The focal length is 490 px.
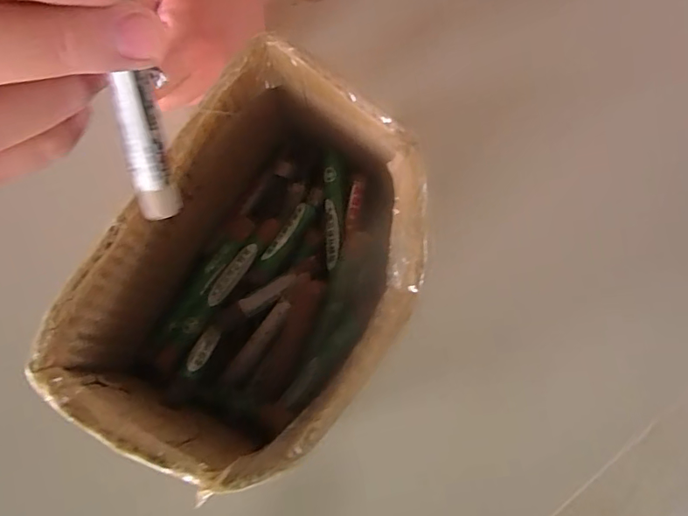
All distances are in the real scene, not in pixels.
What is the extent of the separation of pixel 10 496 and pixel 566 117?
672 millimetres

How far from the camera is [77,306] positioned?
0.222m

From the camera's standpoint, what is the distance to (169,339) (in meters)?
0.297

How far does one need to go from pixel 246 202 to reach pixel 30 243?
241 mm

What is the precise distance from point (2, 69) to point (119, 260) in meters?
0.120

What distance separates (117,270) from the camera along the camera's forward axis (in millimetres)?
237

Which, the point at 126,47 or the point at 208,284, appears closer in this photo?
the point at 126,47

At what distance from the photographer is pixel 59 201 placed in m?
0.461

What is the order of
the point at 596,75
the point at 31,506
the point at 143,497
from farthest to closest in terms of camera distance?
1. the point at 596,75
2. the point at 143,497
3. the point at 31,506

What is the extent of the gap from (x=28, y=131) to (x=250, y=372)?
19.5cm

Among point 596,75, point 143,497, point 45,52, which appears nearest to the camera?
point 45,52

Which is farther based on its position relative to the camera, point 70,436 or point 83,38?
point 70,436

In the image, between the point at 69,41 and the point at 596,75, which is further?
the point at 596,75

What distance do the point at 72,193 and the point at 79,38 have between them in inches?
15.35

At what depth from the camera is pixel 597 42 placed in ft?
1.881

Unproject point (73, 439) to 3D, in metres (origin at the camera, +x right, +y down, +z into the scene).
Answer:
(-0.238, 0.160, 0.442)

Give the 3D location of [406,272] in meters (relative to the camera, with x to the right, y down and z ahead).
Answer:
(0.029, 0.007, 0.227)

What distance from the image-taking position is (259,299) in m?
0.296

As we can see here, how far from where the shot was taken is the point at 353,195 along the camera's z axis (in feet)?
1.049

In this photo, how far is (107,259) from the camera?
227mm

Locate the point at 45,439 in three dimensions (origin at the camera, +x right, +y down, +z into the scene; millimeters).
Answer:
(-249, 151, 418)

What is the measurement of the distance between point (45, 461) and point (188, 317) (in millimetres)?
235

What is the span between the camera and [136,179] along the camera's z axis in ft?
0.626
